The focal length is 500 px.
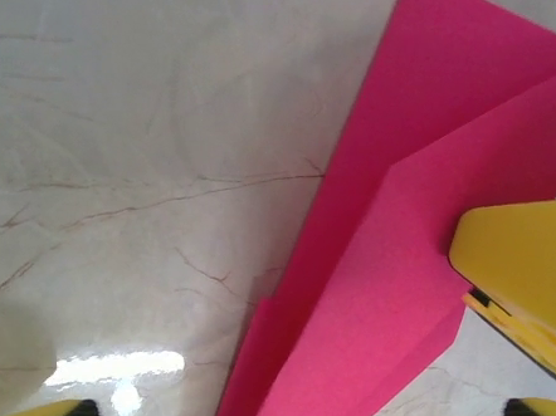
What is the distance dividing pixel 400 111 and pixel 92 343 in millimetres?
100

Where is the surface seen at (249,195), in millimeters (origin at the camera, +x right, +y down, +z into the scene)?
(-7, -3, 123)

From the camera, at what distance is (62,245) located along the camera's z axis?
97mm

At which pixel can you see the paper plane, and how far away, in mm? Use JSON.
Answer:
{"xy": [404, 262], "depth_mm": 125}

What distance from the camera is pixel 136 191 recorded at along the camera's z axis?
0.342ft

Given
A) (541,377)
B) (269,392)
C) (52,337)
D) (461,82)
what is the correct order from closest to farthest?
(52,337), (269,392), (461,82), (541,377)

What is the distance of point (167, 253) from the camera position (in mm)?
112

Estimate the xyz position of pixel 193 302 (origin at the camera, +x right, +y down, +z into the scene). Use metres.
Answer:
(-0.020, 0.023, 0.119)

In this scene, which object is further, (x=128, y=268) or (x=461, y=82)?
(x=461, y=82)

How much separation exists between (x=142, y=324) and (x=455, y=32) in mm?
118

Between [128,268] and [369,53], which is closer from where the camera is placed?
[128,268]

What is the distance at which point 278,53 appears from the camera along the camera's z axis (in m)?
0.119

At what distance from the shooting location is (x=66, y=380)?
0.103 m

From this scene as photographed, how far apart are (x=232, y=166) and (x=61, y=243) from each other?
0.041 metres

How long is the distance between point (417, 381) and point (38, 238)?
15.6 cm

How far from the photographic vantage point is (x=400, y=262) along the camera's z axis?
0.124 metres

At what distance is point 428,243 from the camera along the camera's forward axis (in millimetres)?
125

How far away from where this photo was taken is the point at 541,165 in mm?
127
